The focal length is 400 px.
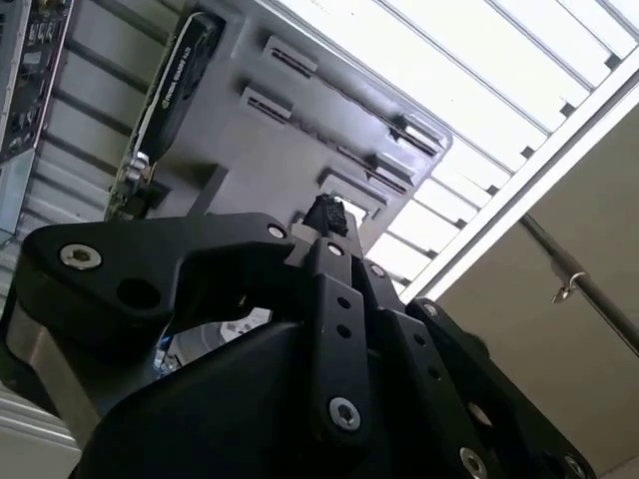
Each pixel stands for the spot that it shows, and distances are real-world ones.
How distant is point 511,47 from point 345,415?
30.2cm

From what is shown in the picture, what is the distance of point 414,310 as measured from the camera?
0.111m

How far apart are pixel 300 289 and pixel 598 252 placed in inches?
62.80

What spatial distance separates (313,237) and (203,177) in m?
0.218

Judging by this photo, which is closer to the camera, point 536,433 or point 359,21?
point 536,433

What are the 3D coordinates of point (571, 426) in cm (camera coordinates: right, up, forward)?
(127.3, -94.7, 196.6)

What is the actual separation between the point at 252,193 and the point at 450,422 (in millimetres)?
282

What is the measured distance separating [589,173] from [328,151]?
120.3 centimetres

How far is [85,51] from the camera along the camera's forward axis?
0.281m

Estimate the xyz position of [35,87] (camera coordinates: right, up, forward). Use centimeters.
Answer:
(-19.1, 10.2, 26.4)

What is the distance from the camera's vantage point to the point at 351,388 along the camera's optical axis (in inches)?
2.69

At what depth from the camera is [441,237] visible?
363 millimetres

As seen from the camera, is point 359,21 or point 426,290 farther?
point 426,290

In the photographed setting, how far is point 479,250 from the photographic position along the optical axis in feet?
1.212

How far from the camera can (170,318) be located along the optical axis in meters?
0.069

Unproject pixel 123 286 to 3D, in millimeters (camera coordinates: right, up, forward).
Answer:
(-34, -9, 69)

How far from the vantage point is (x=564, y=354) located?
167.9cm

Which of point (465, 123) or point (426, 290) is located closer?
point (465, 123)

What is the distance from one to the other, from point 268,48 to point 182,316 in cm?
21.3

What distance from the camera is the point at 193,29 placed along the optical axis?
8.14 inches

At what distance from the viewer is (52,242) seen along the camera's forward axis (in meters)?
0.069

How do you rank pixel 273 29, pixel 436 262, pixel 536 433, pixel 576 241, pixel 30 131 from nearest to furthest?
pixel 536 433
pixel 273 29
pixel 30 131
pixel 436 262
pixel 576 241

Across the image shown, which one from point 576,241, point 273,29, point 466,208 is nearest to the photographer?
point 273,29
